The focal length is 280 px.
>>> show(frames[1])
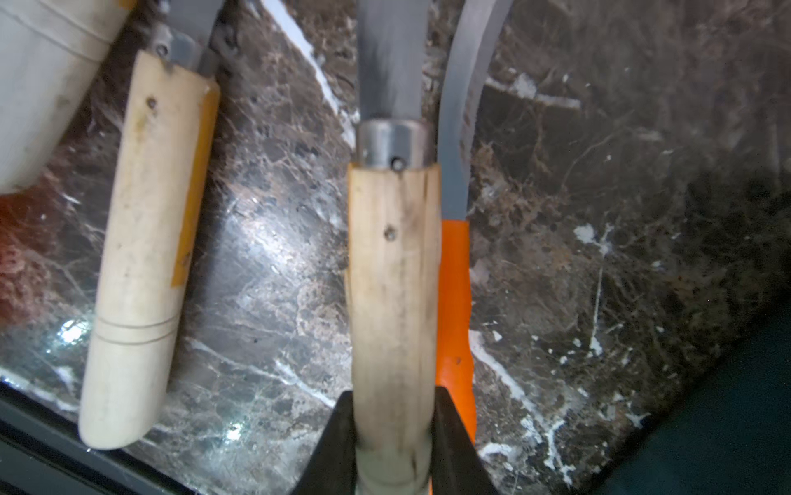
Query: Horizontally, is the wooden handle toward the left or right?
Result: Left
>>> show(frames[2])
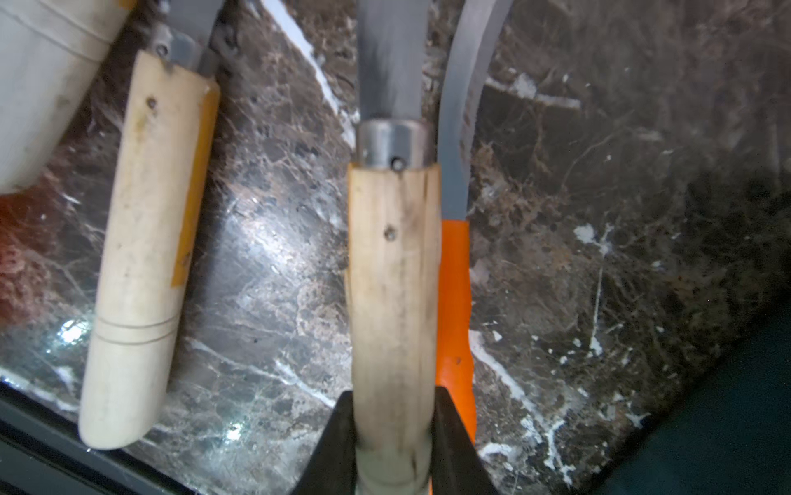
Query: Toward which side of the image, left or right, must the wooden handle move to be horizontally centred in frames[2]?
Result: Right
